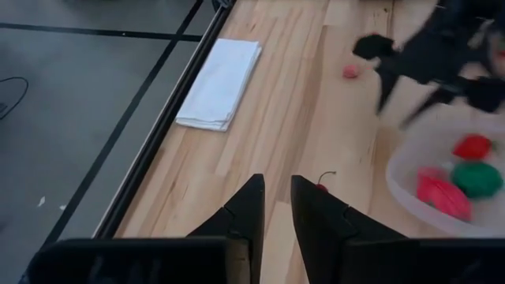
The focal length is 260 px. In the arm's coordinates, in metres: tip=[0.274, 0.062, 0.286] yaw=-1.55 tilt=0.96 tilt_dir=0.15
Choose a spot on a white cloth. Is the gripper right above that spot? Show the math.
White cloth: at (207, 110)
Going straight down, the gripper lands at: (301, 276)
Offset right in the image ≈ -0.154 m
Offset up in the image ≈ 0.300 m
Image right, in the arm's axes = (cos(yaw), sin(yaw)) = (cos(-1.55), sin(-1.55)) = (0.021, -1.000)
Image up, in the arm's axes = (-sin(yaw), cos(yaw)) = (1.000, 0.021)
Move = offset right × image right + offset up × image up = -0.154 × (0.021, -1.000) + 0.300 × (1.000, 0.021) = (0.297, 0.160) m
New position = tip + move = (0.274, 0.062) + (0.297, 0.160) = (0.571, 0.222) m
Distance to move = √(0.297² + 0.160²) = 0.337 m
Lined up (within 0.02 m)? 0.337 ≥ 0.02, so no
